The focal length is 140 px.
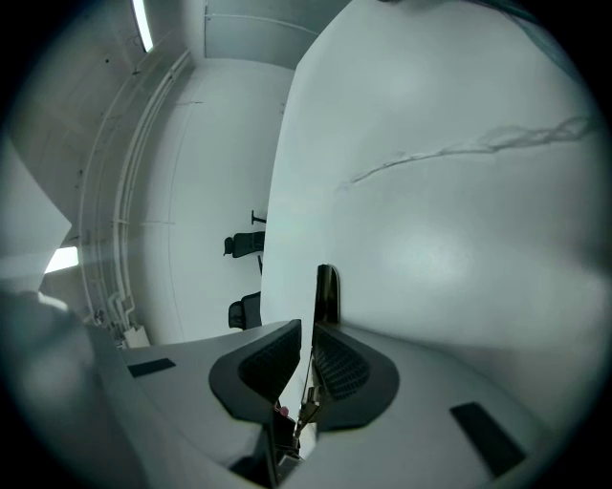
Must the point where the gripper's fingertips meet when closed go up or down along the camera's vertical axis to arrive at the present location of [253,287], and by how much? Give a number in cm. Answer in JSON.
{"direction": "down", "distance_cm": 60.3}

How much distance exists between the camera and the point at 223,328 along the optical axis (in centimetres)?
220.2

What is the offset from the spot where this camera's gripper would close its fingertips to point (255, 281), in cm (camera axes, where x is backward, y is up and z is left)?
(-229.7, -50.1, 86.7)

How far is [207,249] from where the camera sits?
204.2cm

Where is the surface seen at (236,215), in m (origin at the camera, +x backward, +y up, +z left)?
(-2.193, 0.558, 1.134)

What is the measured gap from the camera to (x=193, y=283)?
6.473ft

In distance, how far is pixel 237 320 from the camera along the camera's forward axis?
135.5 cm

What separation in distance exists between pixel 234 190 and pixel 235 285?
158.0 cm

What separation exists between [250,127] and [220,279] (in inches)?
108.70

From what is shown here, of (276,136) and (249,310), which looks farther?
(276,136)

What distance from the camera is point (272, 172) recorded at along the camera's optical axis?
7.722 feet

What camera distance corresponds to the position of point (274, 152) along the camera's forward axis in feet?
7.647

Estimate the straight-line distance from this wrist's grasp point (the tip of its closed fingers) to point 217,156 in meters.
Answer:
2.861

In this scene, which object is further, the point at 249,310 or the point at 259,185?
the point at 259,185

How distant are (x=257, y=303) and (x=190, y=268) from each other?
55.23 inches

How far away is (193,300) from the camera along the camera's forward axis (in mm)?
1977

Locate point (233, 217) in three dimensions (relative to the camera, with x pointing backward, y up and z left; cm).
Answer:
(-217.8, 52.5, 117.7)

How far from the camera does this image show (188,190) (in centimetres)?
183.2

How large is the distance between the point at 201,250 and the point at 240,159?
1.647 metres

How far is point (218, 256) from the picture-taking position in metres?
2.124

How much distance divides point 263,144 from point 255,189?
89.2cm

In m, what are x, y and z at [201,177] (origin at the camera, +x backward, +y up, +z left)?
(-1.889, 1.171, 1.694)

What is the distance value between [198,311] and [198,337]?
546 mm
